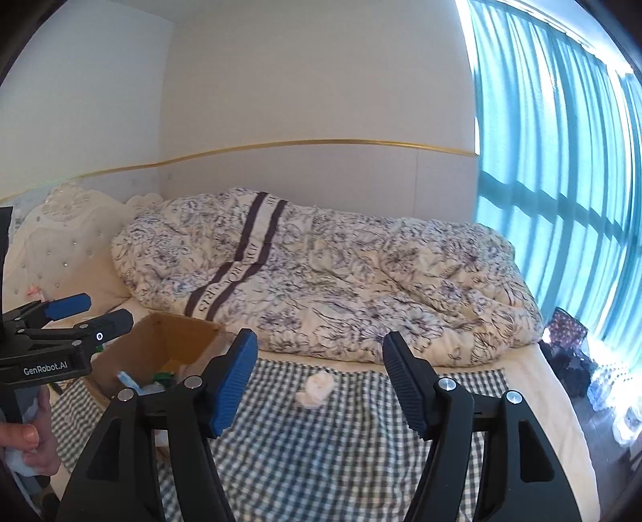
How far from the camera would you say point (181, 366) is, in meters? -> 0.496
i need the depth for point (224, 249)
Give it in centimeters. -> 86.3
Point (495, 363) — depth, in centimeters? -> 46.7
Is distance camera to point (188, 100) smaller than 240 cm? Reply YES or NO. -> YES
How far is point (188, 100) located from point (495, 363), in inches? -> 80.2
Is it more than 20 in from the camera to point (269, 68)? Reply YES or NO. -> YES
